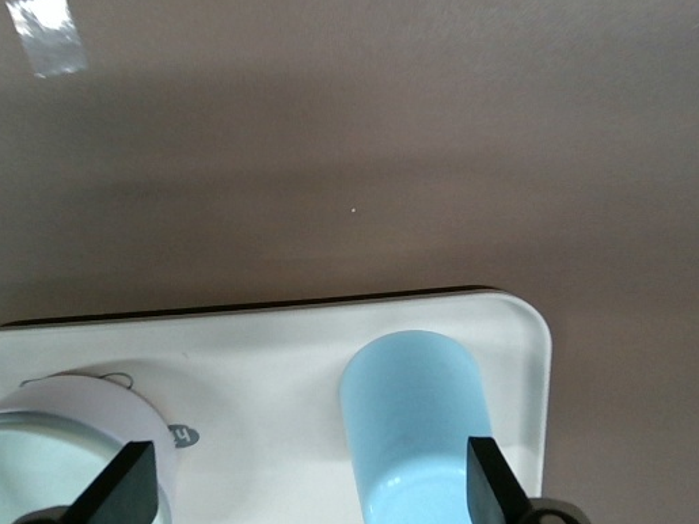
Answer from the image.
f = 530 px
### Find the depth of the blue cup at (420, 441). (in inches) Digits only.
8.4

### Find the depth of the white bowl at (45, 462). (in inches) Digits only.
8.9

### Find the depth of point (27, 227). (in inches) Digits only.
9.8

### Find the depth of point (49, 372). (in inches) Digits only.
10.8

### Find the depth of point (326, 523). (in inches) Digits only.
12.6

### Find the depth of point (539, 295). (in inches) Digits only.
10.6

